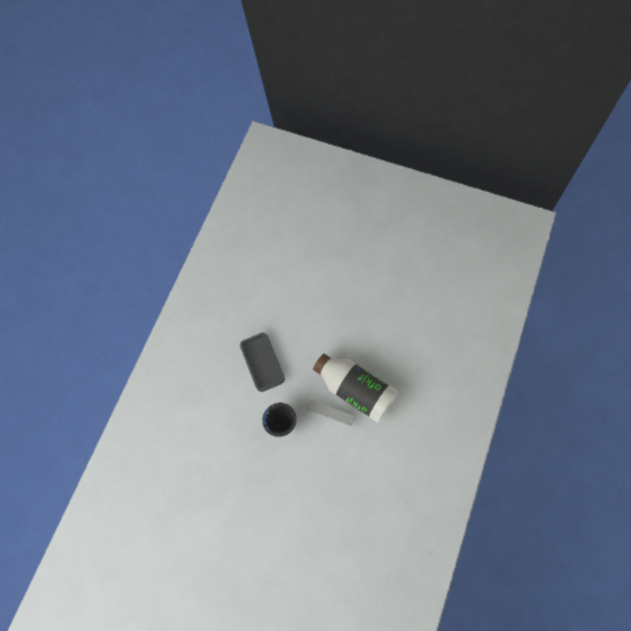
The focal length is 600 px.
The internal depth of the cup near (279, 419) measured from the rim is 4.7 cm.
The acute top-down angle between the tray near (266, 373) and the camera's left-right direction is 68°.
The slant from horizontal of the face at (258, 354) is 0°.
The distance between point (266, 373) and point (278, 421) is 7.4 cm.
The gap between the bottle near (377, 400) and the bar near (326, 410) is 1.2 cm.
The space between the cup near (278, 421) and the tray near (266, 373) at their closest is 3.9 cm.
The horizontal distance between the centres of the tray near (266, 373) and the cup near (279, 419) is 10.0 cm.
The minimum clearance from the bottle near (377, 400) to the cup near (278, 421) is 5.9 cm.
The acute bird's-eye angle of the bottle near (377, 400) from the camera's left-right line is 35°.
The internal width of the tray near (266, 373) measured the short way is 3.6 cm.
